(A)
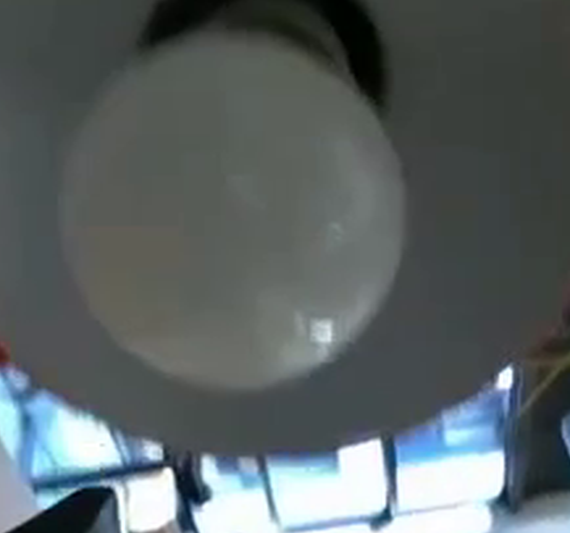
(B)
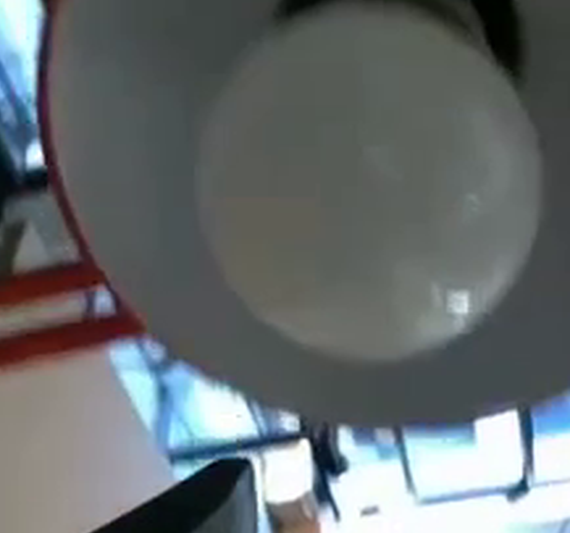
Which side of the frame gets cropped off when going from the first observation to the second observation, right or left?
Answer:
right
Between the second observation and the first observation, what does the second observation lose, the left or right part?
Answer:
right
